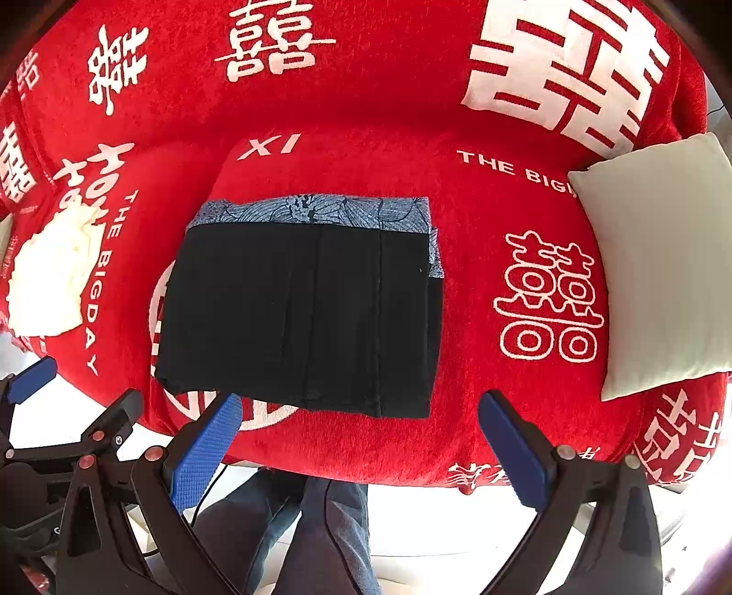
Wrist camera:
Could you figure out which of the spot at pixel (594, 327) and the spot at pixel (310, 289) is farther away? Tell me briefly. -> That would be the spot at pixel (594, 327).
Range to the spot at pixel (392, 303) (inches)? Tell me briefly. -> About 9.5 inches.
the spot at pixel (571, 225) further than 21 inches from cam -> no
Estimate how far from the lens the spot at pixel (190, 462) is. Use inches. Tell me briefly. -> Estimated at 2.7 inches.
